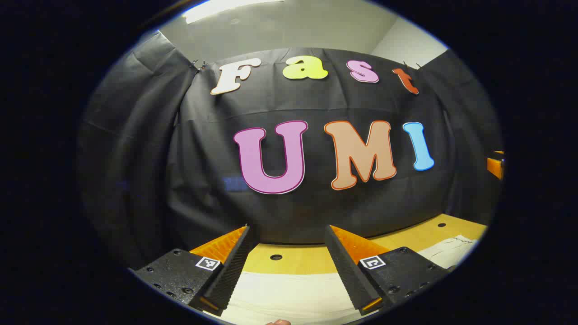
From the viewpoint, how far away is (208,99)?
22.99 inches

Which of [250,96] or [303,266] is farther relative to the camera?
[250,96]

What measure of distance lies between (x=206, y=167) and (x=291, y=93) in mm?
538

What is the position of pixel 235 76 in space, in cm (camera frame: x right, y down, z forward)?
(-28.3, -53.6, 58.4)

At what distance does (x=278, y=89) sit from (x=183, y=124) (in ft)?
1.725

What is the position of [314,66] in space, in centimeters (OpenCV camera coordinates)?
(13.4, -59.0, 57.6)

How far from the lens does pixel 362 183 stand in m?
0.537

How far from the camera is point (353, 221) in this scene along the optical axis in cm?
54.2

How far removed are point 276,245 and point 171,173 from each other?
0.674 meters

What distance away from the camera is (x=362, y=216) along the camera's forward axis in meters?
0.537

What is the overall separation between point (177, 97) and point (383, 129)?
1117mm

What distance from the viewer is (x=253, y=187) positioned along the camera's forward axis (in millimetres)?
566

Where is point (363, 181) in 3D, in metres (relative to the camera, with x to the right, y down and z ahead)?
(0.307, 0.071, 0.536)

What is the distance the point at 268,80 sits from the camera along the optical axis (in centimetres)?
57.8

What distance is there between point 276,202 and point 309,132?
13.54 inches

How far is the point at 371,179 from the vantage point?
534mm

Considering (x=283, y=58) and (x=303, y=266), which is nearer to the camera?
(x=303, y=266)

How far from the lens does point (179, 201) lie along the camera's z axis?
1.843ft

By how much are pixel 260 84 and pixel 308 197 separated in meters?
0.618

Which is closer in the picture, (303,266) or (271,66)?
(303,266)

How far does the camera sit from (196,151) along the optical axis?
0.578 meters
